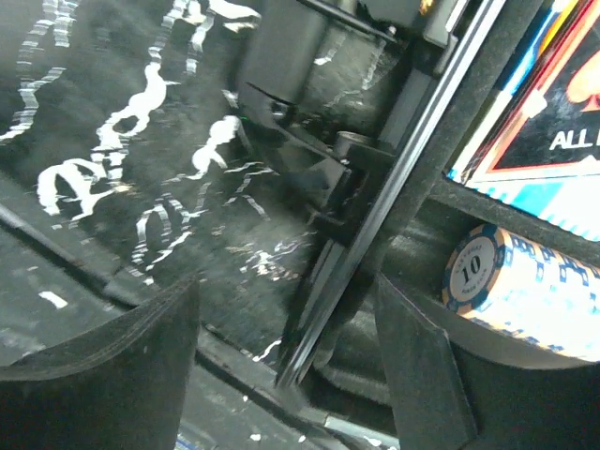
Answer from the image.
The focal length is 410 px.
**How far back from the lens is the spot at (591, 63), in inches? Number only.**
4.6

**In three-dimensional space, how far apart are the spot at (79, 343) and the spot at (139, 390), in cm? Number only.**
1.6

